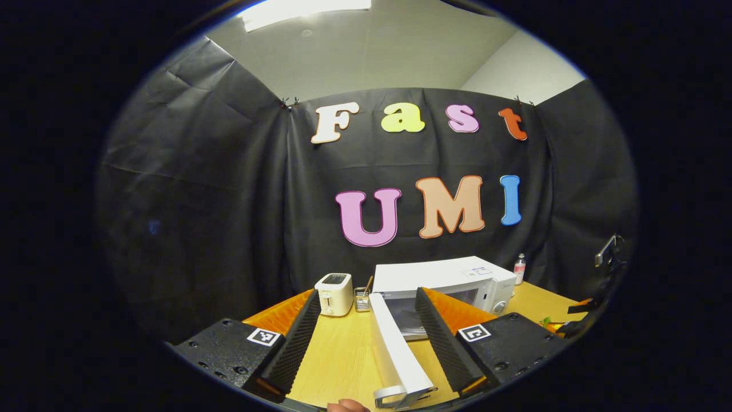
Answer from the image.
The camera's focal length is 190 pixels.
depth of point (314, 225) ... 87.2 centimetres.
real distance point (314, 225) to point (337, 291) ... 39.9 centimetres.
less depth (point (274, 254) vs point (233, 131)) ... Point (233, 131).
camera range to point (217, 163) ... 48.1 centimetres.
point (256, 140) depth value ... 68.4 centimetres.
point (472, 210) z distance from camera ... 78.0 centimetres.
